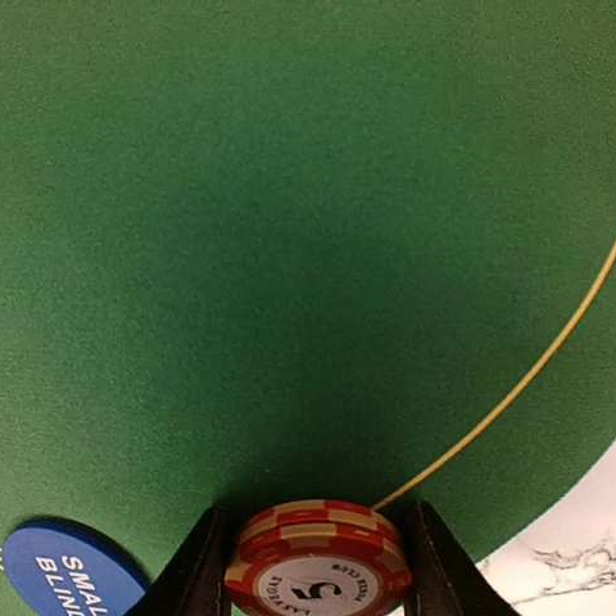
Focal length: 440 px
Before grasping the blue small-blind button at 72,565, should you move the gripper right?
no
